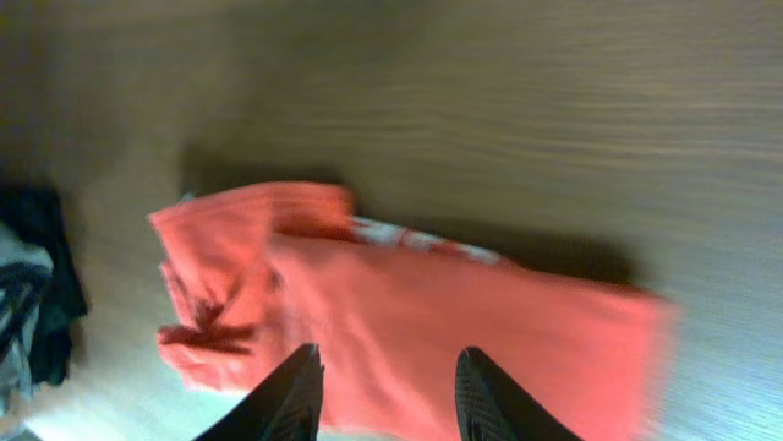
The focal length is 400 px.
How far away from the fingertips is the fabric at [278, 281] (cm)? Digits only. 21.2
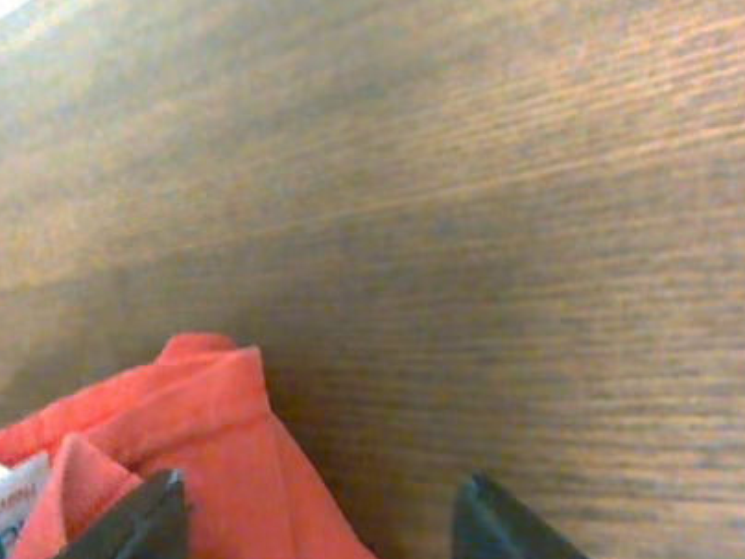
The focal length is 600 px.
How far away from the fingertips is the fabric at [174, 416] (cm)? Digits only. 5.1
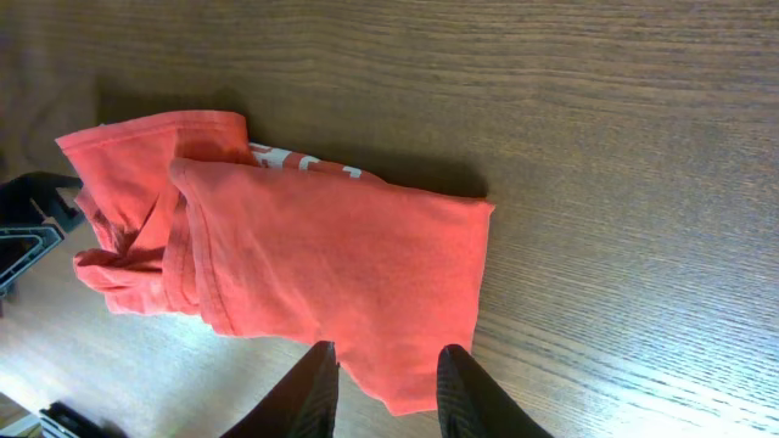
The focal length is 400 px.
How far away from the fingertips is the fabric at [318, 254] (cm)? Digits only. 18.1
